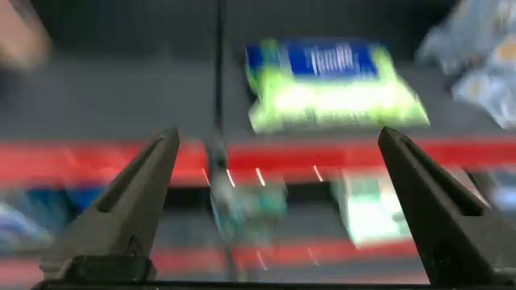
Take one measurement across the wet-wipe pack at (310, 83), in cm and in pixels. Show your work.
Actual size ≈ 17.1 cm
Opposite edges: (250, 86), (400, 79)
Size in the image = √((400 - 250)² + (86 - 79)²) = 150 px
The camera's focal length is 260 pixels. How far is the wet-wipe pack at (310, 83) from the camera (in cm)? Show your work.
Distance from the camera = focal length · actual size / size in the image = 260 · 17.1 / 150 = 29.6 cm
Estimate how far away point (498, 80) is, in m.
0.333
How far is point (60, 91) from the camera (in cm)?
30.6
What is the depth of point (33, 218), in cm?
51.6
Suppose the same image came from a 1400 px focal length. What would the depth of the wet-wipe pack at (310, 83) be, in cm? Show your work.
Distance from the camera = focal length · actual size / size in the image = 1400 · 17.1 / 150 = 159.6 cm
